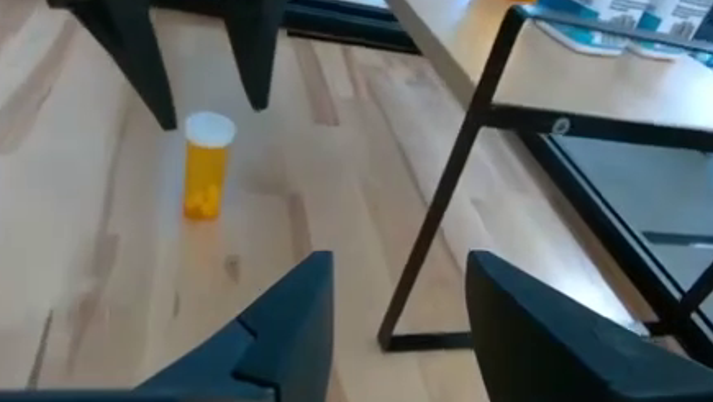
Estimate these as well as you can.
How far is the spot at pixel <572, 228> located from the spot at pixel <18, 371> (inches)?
14.2 inches

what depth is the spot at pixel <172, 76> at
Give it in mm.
447 millimetres

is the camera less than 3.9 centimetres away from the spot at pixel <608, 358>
no

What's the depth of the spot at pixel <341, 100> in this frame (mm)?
485 millimetres

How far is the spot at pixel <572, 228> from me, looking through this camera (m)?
0.410 metres

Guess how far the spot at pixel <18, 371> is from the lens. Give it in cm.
22.4 centimetres

